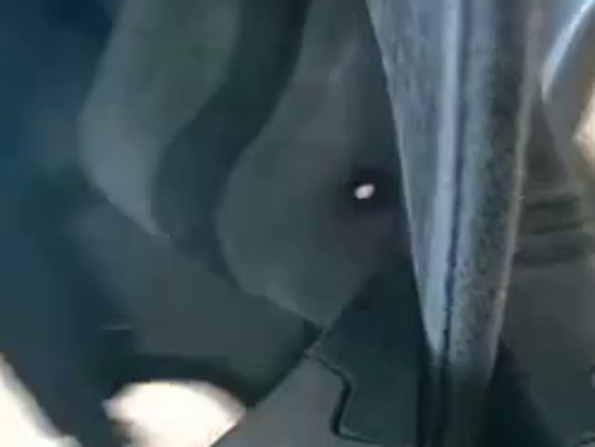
Input: Is the spot at [467, 314] nearer than 10 cm to the camera or not?
[1] Yes [2] No
Output: 1
Input: Is the black hat at [448, 299] nearer than 20 cm to the camera or not?
[1] Yes [2] No
Output: 1
Input: Is the spot at [486, 182] nearer than 5 cm to the camera or not?
[1] No [2] Yes
Output: 1
